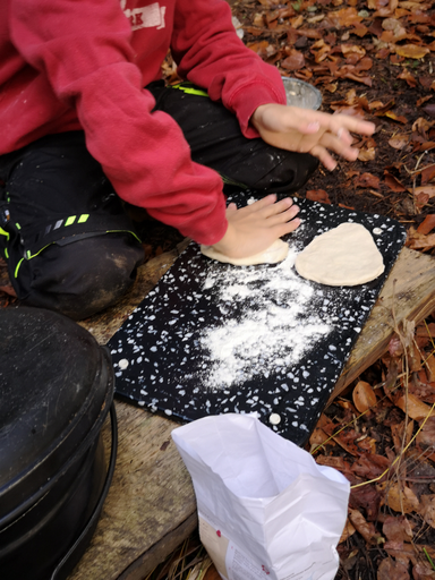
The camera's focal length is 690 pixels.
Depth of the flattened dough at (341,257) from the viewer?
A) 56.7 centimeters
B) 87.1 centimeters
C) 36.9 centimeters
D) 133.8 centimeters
B) 87.1 centimeters
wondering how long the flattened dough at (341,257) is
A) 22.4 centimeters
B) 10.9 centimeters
B) 10.9 centimeters
